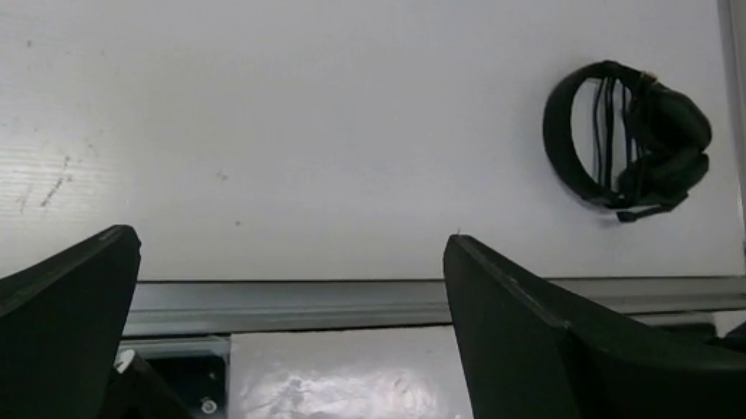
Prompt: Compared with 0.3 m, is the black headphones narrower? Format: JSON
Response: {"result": true}

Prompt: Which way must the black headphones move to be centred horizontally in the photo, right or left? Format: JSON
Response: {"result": "left"}

